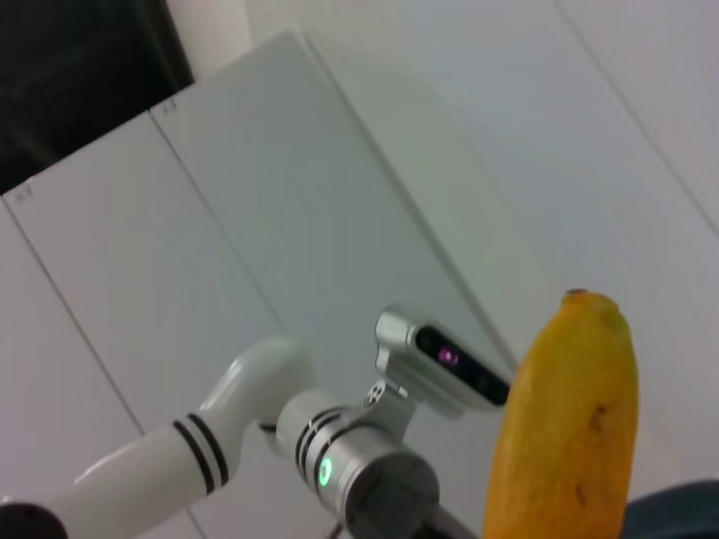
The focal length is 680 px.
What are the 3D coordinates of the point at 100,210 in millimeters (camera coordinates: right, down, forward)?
(-527, -121, 1356)

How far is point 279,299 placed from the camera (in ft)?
4.521

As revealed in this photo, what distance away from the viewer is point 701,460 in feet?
2.825

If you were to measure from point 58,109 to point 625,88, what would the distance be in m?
2.281

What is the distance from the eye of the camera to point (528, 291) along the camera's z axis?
3.531 feet

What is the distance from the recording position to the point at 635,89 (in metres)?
0.600

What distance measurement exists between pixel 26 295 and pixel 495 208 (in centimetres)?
94.1

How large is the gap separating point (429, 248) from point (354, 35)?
1.456 feet

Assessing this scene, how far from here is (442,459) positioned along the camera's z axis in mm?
1365

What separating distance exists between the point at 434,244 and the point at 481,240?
0.735 ft

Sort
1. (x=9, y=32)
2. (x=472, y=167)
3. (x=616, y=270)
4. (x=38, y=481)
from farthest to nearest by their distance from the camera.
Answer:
1. (x=9, y=32)
2. (x=38, y=481)
3. (x=472, y=167)
4. (x=616, y=270)

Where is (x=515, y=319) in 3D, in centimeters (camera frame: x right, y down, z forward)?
(26.1, 8.4, 120.0)

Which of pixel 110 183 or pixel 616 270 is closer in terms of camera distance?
pixel 616 270

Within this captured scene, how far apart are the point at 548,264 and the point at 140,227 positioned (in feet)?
2.686

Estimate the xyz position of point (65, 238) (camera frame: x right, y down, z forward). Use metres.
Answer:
(-0.595, -0.065, 1.355)

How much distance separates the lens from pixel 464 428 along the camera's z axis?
4.480 feet

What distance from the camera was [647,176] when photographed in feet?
2.133

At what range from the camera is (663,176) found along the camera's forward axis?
0.629 metres

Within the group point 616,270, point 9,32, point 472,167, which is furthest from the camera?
point 9,32

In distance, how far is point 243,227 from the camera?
4.498 feet

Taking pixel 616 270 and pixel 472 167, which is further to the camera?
pixel 472 167

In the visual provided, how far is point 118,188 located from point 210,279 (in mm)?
253

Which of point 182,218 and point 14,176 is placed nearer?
point 182,218
